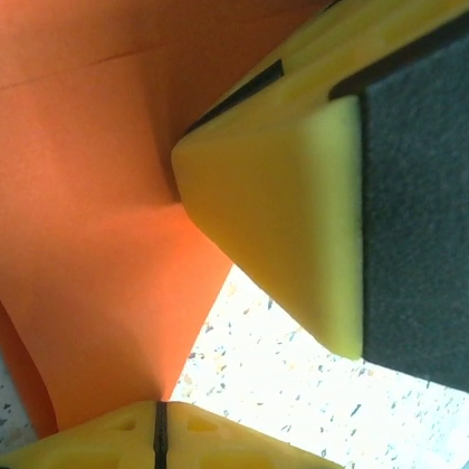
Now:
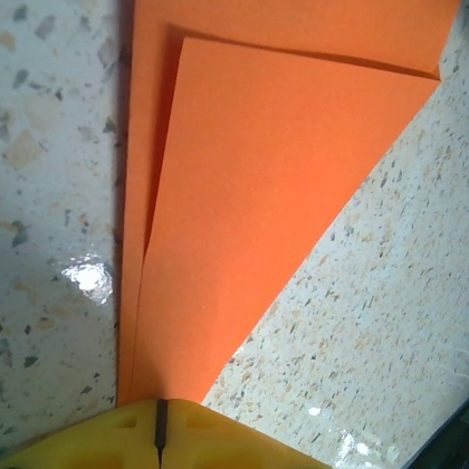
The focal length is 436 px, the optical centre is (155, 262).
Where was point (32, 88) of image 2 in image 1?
out of view
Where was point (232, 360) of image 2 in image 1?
[193, 354]
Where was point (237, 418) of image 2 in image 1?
[226, 413]
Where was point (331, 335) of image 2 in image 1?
hidden
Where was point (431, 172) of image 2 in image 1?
hidden
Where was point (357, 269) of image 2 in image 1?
hidden
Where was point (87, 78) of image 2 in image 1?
out of view
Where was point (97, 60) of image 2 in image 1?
out of view
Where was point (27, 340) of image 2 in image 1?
out of view
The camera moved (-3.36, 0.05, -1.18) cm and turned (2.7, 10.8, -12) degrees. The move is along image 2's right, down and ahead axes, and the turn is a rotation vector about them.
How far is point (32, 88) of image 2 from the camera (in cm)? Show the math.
Same point in image 1: out of view, so can't triangulate
Estimated depth ≈ 5.5 cm
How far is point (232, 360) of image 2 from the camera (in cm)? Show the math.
Same point in image 1: (193, 354)
Lens distortion: small
Without the rotation = (193, 354) rotated by (-2.7, -10.8, 12) degrees = (89, 374)
Disparity in x = 89 - 232 = -143 px
Pixels from centre = 89 - 155 = -66 px
Depth = (focal length * move right - pixels from centre * move ahead) / disparity = (436 * (-3.36) - (-66) * (-1.18)) / (-143) = (-1464.96 - 77.88) / (-143) = -1542.84 / (-143) = 10.8 cm
